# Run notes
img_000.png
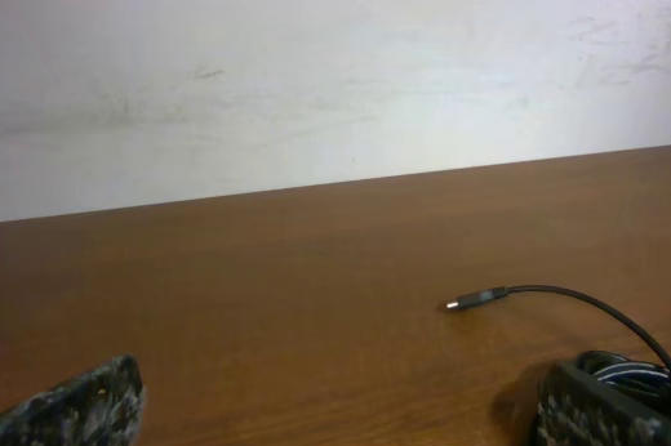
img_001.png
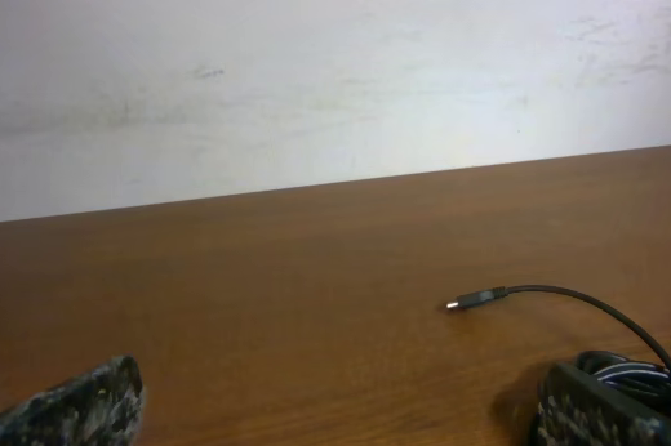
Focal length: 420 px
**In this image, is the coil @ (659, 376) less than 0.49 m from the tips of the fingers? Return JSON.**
{"result": true}

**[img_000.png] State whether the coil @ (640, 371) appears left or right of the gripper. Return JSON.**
{"result": "right"}

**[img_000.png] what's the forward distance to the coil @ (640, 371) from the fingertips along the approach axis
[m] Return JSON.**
{"result_m": 0.134}

